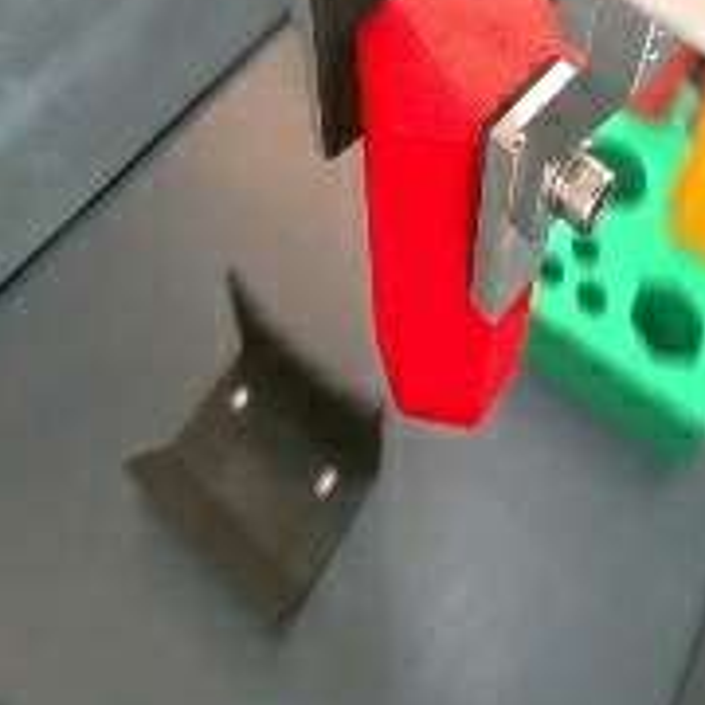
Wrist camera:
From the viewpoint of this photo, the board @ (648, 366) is 38.9 centimeters away.
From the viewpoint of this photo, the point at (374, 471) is 40.9 centimeters away.
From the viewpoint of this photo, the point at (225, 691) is 36.8 centimeters away.
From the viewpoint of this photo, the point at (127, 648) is 37.9 centimeters away.
